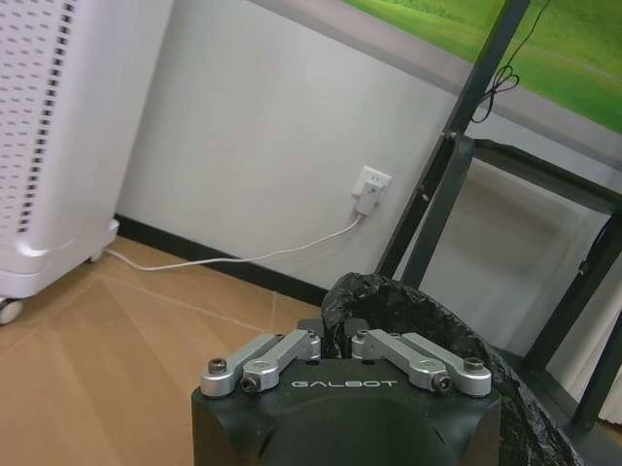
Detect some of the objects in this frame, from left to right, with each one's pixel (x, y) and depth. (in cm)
1. white air purifier: [76, 75], 52.5 cm
2. white power plug: [370, 185], 103.1 cm
3. white wall outlet: [382, 180], 104.5 cm
4. black metal frame: [440, 183], 81.2 cm
5. black cable: [505, 79], 90.6 cm

